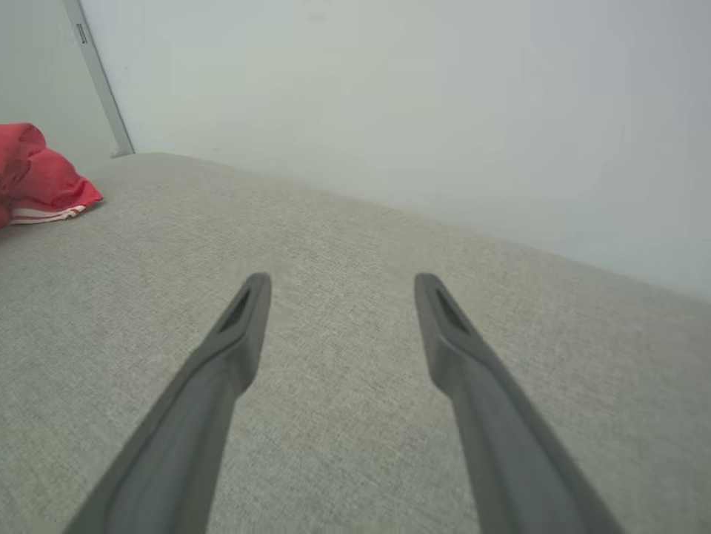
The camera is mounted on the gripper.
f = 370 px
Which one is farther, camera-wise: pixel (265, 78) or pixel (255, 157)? Comparing pixel (255, 157) and pixel (265, 78), the more distant object is pixel (255, 157).
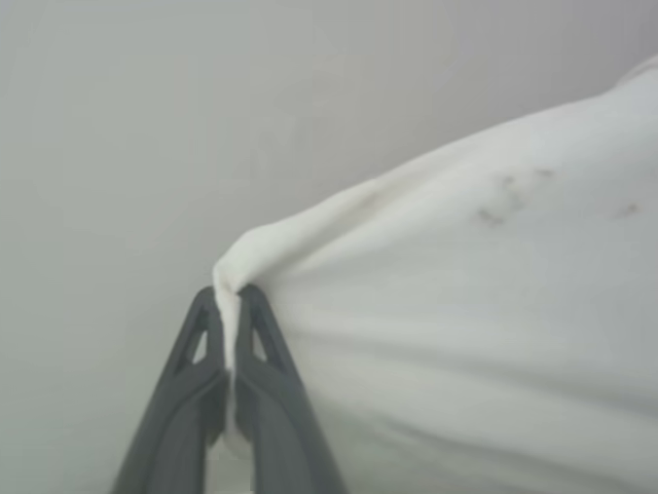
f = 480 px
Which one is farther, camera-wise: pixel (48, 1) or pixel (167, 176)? Comparing pixel (167, 176) and pixel (48, 1), the more distant object is pixel (167, 176).
